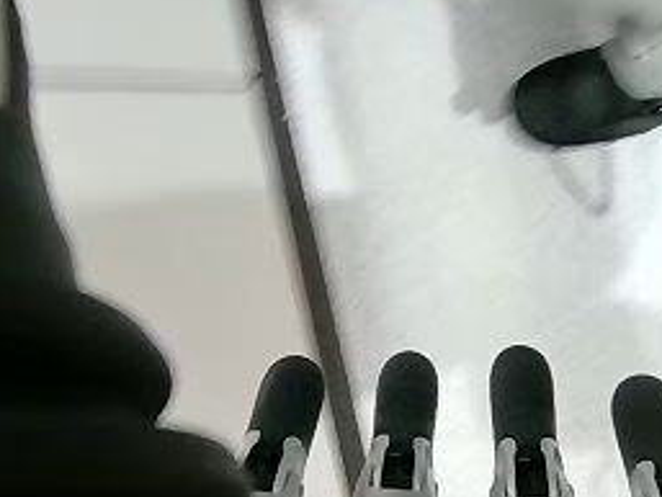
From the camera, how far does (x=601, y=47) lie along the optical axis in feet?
1.69

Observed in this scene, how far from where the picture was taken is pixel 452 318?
597mm

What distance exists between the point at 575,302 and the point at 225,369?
273mm

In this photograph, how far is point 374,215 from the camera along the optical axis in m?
0.60

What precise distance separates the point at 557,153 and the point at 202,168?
10.20 inches

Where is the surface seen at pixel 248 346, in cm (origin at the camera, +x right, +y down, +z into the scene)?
(-4.8, 5.9, 46.4)

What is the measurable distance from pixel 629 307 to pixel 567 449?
0.408 ft

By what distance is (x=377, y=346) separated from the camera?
62.3cm

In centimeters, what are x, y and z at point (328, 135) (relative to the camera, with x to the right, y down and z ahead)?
(0.0, -8.8, 60.7)

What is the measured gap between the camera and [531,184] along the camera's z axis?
0.56 m

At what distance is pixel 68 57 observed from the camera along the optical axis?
14.53 inches

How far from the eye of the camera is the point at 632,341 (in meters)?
0.55

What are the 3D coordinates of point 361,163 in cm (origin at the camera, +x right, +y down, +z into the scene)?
(2.5, -6.6, 60.2)

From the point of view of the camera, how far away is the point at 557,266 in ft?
1.84

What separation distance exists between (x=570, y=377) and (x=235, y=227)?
0.930 feet

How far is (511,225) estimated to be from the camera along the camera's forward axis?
570 mm
